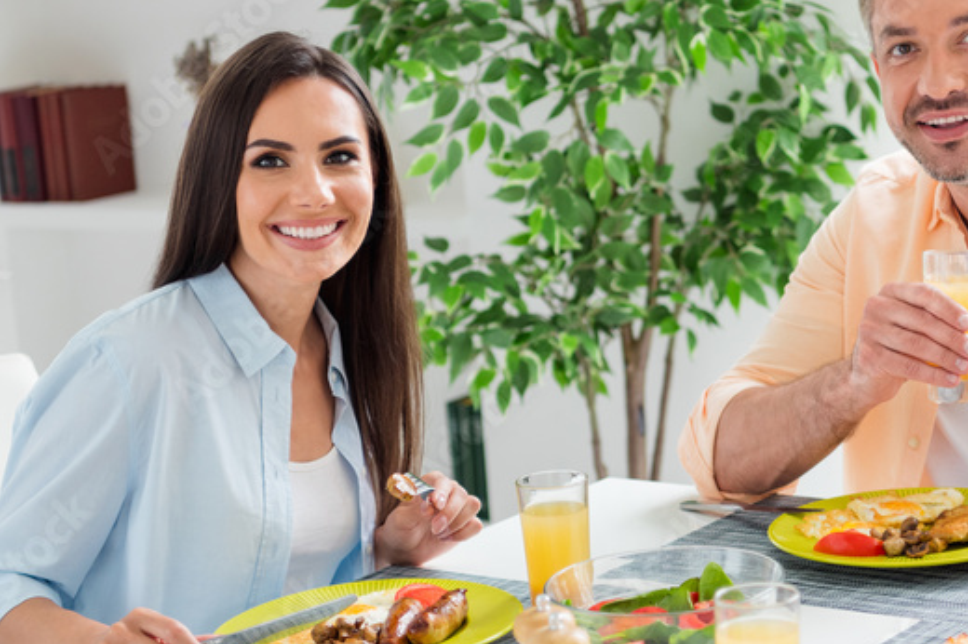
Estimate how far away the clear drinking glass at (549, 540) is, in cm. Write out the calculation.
Edge pixels: (522, 476), (536, 596)
Real span across the view ≈ 12.2 cm
Apparent span = √((536 − 522)² + (596 − 476)²) = 121 px
Focal length ≈ 1770 px
Distance from the camera = focal length × real span ÷ apparent span = 1770 × 12.2 ÷ 121 = 178.5 cm
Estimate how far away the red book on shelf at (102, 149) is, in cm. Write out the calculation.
Edge pixels: (91, 85), (105, 197)
Real span across the view ≈ 26.3 cm
Apparent span = √((105 − 91)² + (197 − 85)²) = 113 px
Distance from the camera = focal length × real span ÷ apparent span = 1770 × 26.3 ÷ 113 = 412.0 cm
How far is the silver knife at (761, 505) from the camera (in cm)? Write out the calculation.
Edge pixels: (681, 509), (819, 499)
Real span across the view ≈ 16.7 cm
Apparent span = √((819 − 681)² + (509 − 499)²) = 138 px
Distance from the camera = focal length × real span ÷ apparent span = 1770 × 16.7 ÷ 138 = 214.2 cm
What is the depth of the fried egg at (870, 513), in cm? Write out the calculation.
Edge pixels: (797, 523), (964, 500)
Real span across the view ≈ 18.7 cm
Apparent span = √((964 − 797)² + (523 − 500)²) = 169 px
Distance from the camera = focal length × real span ÷ apparent span = 1770 × 18.7 ÷ 169 = 195.9 cm
